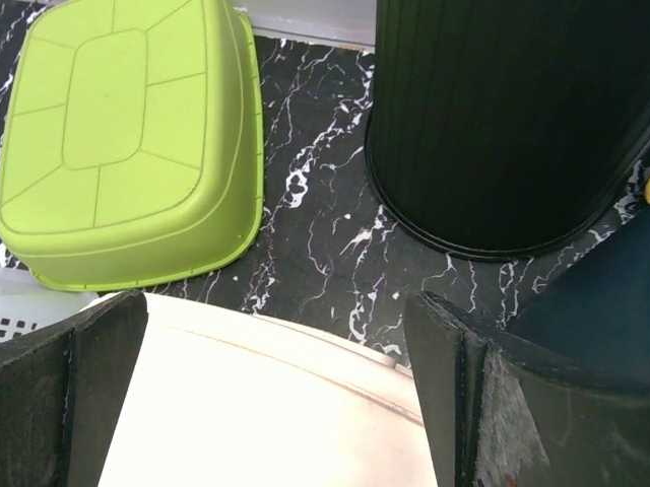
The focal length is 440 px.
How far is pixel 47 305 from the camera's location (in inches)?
16.03

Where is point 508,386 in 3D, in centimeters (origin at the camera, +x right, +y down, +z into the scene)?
(3.3, 2.6, 8.2)

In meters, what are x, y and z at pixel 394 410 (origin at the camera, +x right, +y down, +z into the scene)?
(0.030, 0.073, 0.193)

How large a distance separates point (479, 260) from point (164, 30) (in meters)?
0.385

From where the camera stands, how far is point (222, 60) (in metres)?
0.428

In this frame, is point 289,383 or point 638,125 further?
point 638,125

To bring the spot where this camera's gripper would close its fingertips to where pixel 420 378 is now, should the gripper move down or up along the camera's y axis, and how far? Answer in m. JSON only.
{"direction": "down", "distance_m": 0.022}

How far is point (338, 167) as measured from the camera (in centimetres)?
45.4

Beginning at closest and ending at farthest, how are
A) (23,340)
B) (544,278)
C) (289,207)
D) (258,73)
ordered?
(23,340) → (544,278) → (289,207) → (258,73)

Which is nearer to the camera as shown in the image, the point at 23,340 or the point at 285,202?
the point at 23,340

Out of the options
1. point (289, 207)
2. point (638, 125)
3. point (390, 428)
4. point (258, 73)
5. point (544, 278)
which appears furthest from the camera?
point (258, 73)

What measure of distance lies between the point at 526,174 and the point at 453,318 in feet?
0.663

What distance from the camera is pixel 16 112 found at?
437mm

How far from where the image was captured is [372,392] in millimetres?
197

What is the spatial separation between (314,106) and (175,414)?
14.40 inches

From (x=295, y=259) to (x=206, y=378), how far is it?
226mm

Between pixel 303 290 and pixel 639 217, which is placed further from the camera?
pixel 303 290

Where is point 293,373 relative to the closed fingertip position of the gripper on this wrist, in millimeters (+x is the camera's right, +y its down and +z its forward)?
(2, 42, 56)

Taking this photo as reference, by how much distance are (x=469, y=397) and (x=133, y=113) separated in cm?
41.4

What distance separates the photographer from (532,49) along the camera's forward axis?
0.197 meters

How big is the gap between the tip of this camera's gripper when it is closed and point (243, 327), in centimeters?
7.5

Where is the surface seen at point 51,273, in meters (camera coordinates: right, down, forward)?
(-0.274, 0.030, 0.423)

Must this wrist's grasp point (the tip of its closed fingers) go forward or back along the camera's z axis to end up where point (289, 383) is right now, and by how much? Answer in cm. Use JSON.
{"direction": "forward", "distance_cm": 5.5}

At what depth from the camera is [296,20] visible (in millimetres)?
515

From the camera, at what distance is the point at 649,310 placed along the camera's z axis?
0.470 ft

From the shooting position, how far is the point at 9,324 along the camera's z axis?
361 mm

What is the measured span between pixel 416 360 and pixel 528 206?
0.746 feet
